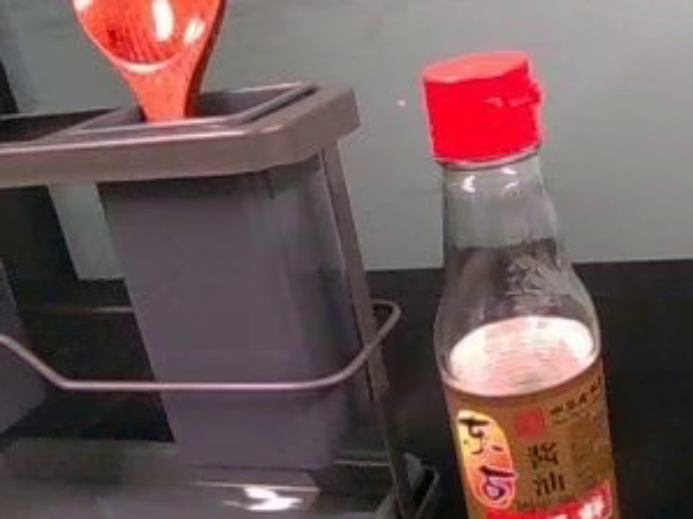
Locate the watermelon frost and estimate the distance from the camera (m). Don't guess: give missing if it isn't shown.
missing
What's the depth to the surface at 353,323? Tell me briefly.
Somewhere near 0.318 m.
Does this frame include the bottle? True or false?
true
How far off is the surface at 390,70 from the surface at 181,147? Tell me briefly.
Just about 0.623 m.
